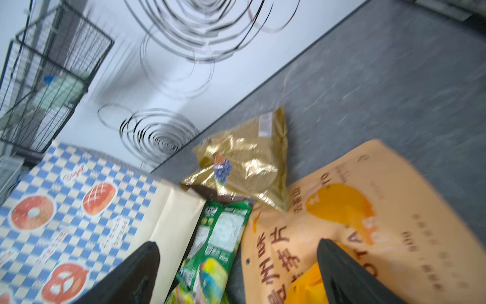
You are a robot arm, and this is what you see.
In the wrist camera image, what side-to-side and up-down translation aligns the tool tip with the green pack at (206,265)? Round it. Tell me briefly.
=> Move the gripper 5 cm left and 20 cm down.
Give the distance from the end effector fingertips to the gold foil pack at (242,155). Round it. Tell me briefly.
=> About 23 cm from the gold foil pack at (242,155).
How far does the green pack at (206,265) lie from the point of view of this shot? Round it. Tell me briefly.
=> Close to 28 cm.
